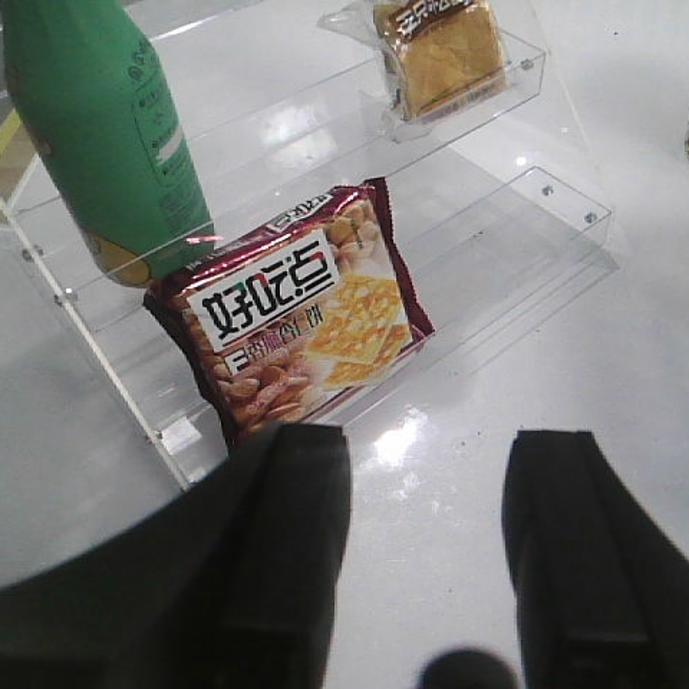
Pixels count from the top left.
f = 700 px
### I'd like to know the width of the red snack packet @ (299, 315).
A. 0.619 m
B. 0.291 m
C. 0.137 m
C

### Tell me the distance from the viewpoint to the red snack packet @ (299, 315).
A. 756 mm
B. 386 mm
B

